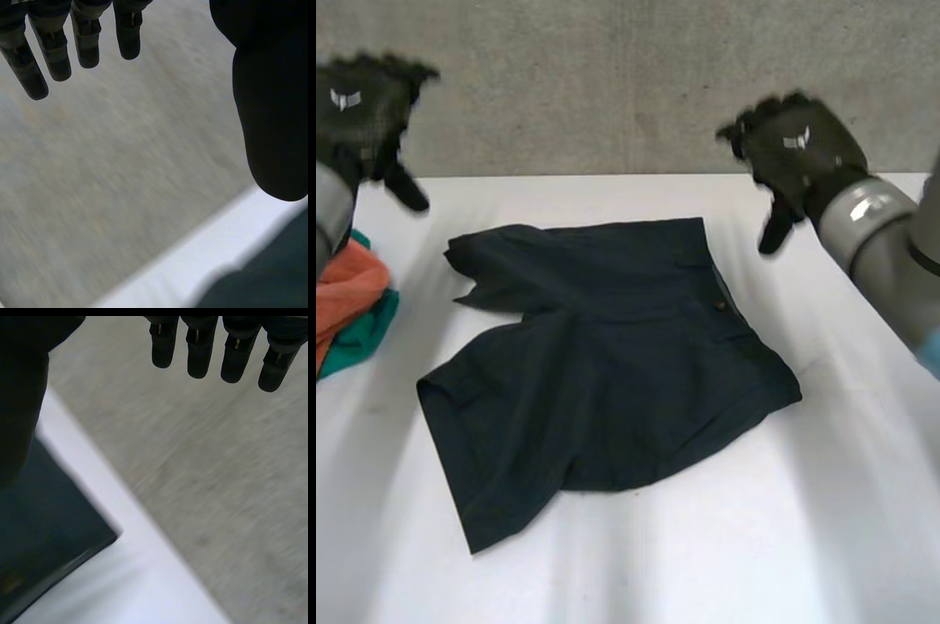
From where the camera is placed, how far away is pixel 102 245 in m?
0.57

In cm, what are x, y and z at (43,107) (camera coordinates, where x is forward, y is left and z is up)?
(54.6, 24.6, 10.4)

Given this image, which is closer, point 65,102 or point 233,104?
point 65,102

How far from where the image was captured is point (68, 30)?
0.56 m

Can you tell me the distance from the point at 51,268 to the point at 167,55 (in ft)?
1.86

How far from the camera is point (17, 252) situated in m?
0.53

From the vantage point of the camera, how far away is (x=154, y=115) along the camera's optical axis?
609 millimetres

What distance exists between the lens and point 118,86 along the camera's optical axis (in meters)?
0.59

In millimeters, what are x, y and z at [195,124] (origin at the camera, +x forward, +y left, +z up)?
(635, -103, 74)

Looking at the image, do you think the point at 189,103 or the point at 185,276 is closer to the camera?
the point at 185,276

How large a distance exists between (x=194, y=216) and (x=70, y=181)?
1.023ft

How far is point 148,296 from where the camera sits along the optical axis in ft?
1.61

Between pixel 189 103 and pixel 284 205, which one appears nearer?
pixel 284 205

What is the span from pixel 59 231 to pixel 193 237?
12.34 inches

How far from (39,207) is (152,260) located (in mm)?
290

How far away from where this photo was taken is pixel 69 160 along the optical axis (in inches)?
21.98

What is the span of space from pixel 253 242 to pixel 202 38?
0.49 meters

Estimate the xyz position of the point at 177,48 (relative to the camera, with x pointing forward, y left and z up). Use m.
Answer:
(0.626, -0.057, 0.260)

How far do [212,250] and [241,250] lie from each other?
6.8 cm

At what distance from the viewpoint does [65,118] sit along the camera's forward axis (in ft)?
1.83

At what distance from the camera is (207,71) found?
0.65 metres
